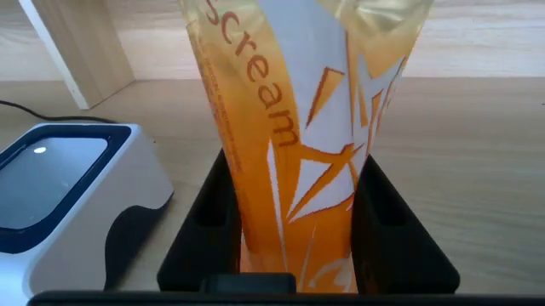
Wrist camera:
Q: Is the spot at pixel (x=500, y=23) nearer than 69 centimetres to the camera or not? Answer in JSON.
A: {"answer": true}
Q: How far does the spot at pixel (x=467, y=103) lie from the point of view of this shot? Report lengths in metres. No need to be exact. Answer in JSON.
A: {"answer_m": 0.30}
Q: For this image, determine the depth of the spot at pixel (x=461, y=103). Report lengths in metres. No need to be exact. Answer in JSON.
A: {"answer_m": 0.30}
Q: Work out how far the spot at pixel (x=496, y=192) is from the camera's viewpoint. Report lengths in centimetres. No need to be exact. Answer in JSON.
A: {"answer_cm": 20}
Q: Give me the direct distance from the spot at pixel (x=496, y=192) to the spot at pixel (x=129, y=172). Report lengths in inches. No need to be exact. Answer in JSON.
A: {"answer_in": 10}
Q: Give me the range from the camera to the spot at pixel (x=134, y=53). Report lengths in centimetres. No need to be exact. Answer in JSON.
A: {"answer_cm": 45}
